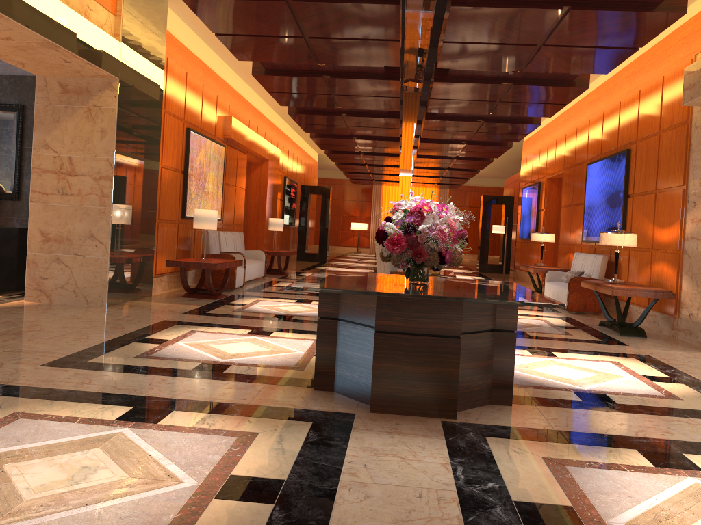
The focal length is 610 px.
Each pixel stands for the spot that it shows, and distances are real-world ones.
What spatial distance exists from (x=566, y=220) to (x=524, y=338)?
650 cm

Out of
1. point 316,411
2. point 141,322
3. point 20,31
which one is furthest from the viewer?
point 141,322

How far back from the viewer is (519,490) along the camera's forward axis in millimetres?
2644

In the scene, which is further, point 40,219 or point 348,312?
point 40,219

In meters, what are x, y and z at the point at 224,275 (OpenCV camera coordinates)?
(-1.91, 0.56, 9.19)

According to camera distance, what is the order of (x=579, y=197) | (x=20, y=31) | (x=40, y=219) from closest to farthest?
1. (x=20, y=31)
2. (x=40, y=219)
3. (x=579, y=197)

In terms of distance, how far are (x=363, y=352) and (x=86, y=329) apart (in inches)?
128

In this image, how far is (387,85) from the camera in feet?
29.5

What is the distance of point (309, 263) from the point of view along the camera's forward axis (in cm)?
1883

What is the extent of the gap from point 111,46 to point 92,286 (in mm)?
2824

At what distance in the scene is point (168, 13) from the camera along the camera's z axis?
879cm

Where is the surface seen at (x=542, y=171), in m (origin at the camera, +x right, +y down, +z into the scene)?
(4.74, -1.66, 14.98)

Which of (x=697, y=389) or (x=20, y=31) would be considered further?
(x=20, y=31)

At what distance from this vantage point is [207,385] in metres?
4.05

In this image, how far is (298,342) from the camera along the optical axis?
5.77 m

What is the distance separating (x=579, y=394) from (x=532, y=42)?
13.2ft

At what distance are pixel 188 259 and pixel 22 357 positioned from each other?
4.35 m

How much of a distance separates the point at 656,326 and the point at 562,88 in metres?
3.51

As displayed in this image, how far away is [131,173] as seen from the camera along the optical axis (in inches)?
302

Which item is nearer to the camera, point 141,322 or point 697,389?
point 697,389

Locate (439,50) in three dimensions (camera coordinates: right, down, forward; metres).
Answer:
(1.11, -2.36, 7.60)

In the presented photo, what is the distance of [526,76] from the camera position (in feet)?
27.6

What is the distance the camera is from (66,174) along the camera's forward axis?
7.28 m
